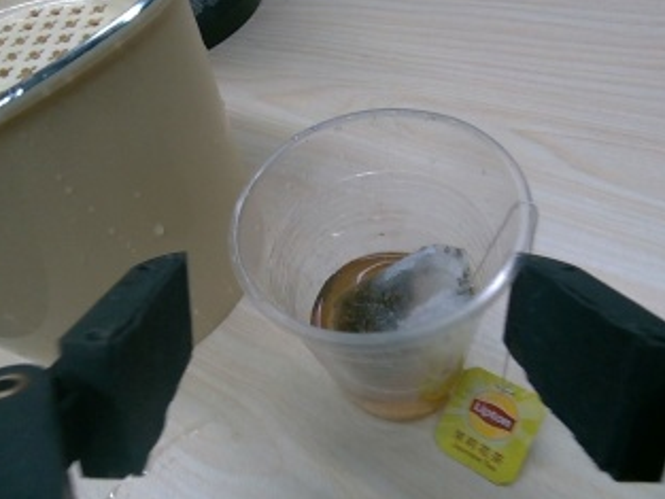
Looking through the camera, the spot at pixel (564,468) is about 15.8 centimeters away.
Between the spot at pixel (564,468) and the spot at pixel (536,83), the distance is 20.3 centimeters.
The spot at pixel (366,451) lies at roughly 16.9 centimeters from the camera.
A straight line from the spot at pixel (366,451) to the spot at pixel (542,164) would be 16.0 centimeters long.
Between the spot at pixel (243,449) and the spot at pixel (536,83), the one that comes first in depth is the spot at pixel (243,449).
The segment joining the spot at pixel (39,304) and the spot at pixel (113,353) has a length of 10.0 centimeters.
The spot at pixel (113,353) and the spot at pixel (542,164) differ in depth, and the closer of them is the spot at pixel (113,353).
